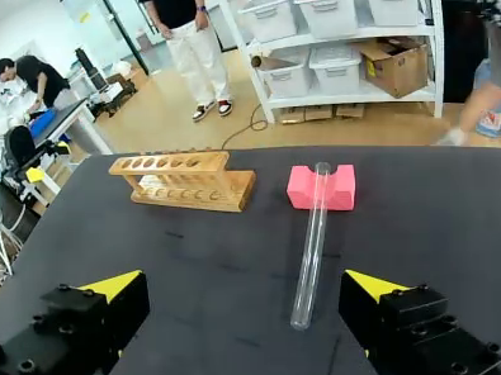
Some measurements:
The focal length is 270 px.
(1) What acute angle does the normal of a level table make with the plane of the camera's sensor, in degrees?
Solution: 44
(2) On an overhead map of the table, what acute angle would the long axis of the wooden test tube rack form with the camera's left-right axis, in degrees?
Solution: 14
